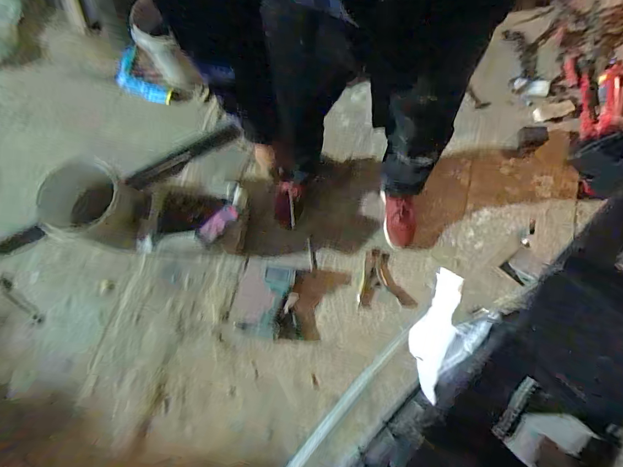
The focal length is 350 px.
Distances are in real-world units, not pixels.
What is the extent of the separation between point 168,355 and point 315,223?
26.00 inches

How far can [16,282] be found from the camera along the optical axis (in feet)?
4.069

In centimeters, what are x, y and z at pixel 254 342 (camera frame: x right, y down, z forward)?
(-18.7, 35.4, 114.3)

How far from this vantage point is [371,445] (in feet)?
2.487

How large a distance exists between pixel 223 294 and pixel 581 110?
1506mm

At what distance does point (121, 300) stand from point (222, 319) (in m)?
0.366

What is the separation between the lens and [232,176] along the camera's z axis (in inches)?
50.09

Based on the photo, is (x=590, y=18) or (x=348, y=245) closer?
(x=348, y=245)

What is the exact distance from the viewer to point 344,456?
2.432ft

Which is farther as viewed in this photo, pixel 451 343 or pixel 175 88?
pixel 175 88

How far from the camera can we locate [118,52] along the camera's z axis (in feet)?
5.360

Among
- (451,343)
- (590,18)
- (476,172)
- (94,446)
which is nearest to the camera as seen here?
(451,343)

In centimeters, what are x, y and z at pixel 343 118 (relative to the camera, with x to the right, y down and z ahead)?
(12.3, -43.7, 133.1)

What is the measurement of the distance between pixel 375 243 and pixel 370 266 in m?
0.088

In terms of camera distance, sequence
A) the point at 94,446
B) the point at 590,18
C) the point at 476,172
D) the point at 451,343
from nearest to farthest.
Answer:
the point at 451,343
the point at 94,446
the point at 476,172
the point at 590,18

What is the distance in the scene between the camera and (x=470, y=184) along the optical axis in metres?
1.307

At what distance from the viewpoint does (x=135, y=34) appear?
1.302 meters

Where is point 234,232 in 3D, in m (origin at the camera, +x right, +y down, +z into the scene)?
(-0.245, -0.004, 1.114)

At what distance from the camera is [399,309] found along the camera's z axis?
1.162 m

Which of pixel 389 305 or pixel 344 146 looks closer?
pixel 389 305

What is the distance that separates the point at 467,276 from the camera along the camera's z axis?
1194 mm

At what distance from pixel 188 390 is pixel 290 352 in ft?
1.144

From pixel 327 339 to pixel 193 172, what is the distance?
2.653ft
